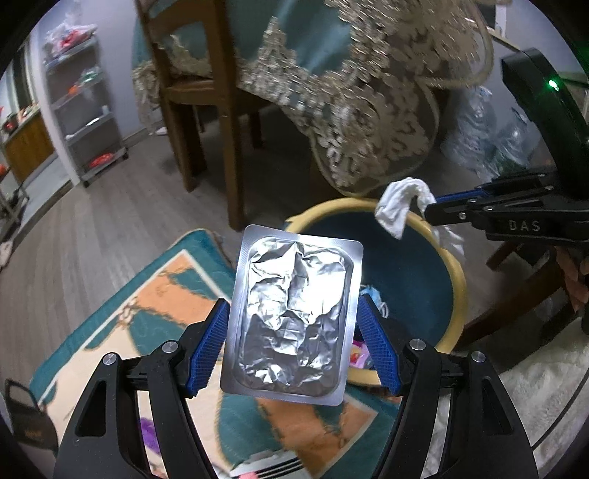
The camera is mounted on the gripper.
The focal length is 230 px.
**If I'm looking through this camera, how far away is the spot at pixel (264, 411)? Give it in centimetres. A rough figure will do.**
19 centimetres.

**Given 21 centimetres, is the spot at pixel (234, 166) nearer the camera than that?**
Nope.

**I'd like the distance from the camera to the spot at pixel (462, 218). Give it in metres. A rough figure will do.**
0.13 metres.

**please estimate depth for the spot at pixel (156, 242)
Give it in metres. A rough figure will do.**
0.62 metres.

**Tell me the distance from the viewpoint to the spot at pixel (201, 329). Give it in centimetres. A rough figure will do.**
9 centimetres.

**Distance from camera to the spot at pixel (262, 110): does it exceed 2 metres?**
Nope.

